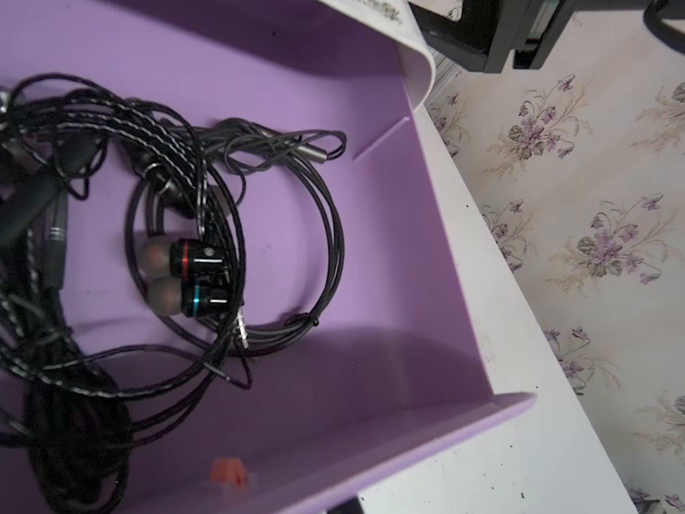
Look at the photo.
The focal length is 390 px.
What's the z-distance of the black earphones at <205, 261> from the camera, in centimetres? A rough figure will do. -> 12 cm
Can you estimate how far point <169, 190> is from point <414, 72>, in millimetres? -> 107 mm
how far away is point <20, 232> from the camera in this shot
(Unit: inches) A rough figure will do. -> 3 in
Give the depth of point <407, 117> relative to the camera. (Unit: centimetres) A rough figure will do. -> 17 cm
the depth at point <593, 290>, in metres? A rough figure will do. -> 0.62 m
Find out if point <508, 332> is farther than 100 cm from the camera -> no
